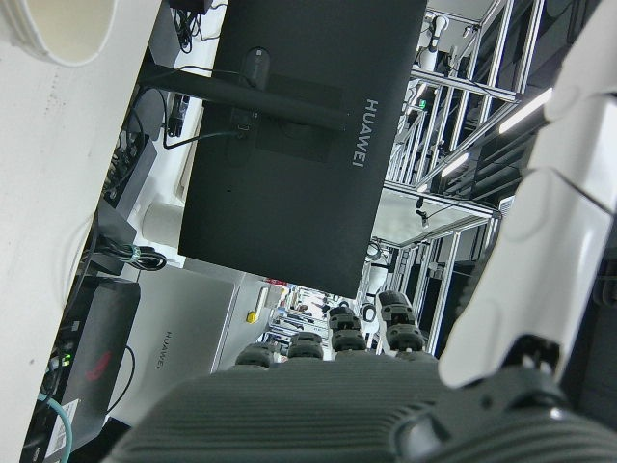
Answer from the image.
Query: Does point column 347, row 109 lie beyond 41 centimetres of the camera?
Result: Yep
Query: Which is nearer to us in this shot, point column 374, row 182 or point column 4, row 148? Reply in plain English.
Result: Should be point column 4, row 148.
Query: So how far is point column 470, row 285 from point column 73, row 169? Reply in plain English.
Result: roughly 46.6 centimetres
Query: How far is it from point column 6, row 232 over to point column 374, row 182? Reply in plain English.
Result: Around 50.0 centimetres, point to point.
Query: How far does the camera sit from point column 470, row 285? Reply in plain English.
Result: 9.2 centimetres from the camera.
